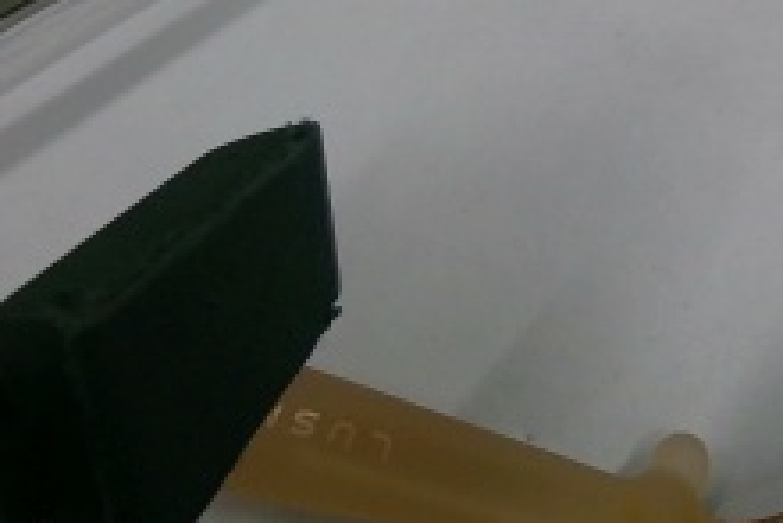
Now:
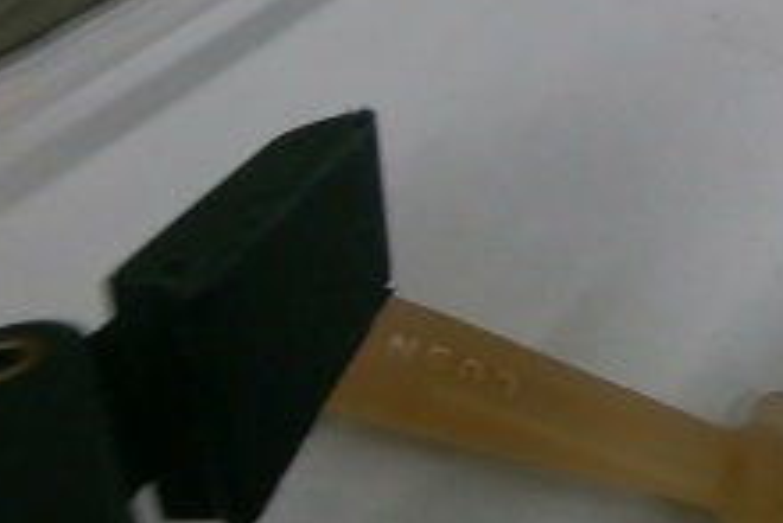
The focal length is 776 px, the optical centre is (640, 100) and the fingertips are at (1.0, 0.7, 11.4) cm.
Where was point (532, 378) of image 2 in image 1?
[410, 437]
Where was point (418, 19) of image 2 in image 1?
[310, 48]
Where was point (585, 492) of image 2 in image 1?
out of view
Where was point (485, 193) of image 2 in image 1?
[377, 233]
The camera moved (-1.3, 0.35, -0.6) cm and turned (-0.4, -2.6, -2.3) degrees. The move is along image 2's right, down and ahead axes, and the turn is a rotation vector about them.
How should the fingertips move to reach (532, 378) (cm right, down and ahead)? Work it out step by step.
In image 1: (410, 437)
Lens distortion: small
Without the rotation = (410, 437) rotated by (0.4, 2.6, 2.3) degrees = (435, 418)
Parallax in x = 435 - 532 = -97 px
Pixels from centre = 435 - 640 = -205 px
Depth = (focal length × move right - pixels from centre × move ahead) / parallax = (776 × (-1.3) - (-205) × (-0.6)) / (-97) = (-1008.8 - 123) / (-97) = -1131.8 / (-97) = 11.7 cm
Right of the camera = (x - centre x) × depth / focal length = (532 - 640) × 11.7 / 776 = -1.6 cm
Down from the camera = (y - centre y) × depth / focal length = (378 - 100) × 11.7 / 776 = 4.2 cm
From the fingertips = (right, down, depth) - fingertips = (-1.6, 4.2, 11.7) - (1.0, 0.7, 11.4) = (-2.6, 3.5, 0.3) cm
Between the fingers? no
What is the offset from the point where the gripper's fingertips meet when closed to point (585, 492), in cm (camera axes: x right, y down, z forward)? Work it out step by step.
In image 1: out of view, so can't triangulate
Depth by eye ≈ 11.9 cm
Right of the camera = (x - centre x) × depth / focal length = (585 - 640) × 11.9 / 776 = -0.8 cm
Down from the camera = (y - centre y) × depth / focal length = (492 - 100) × 11.9 / 776 = 6.0 cm
From the fingertips = (right, down, depth) - fingertips = (-0.8, 6.0, 11.9) - (1.0, 0.7, 11.4) = (-1.8, 5.3, 0.5) cm
Between the fingers? no
